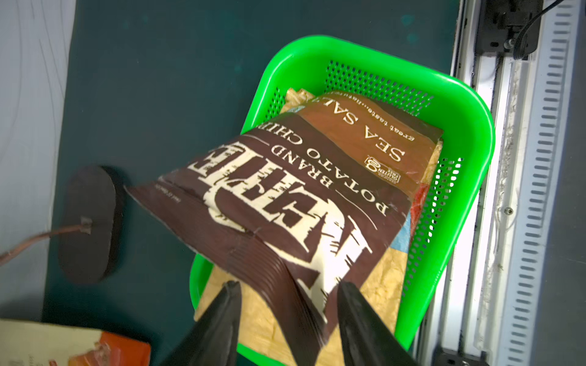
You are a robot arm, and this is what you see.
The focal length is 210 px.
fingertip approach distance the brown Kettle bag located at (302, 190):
2.8 in
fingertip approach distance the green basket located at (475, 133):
5.9 in
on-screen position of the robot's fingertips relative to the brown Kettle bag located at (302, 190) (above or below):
Below
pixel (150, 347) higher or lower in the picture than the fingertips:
Lower
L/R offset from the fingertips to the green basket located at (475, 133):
7.7 in to the right
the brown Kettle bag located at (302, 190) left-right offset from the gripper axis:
0.4 in to the right
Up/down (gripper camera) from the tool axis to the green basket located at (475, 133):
Up
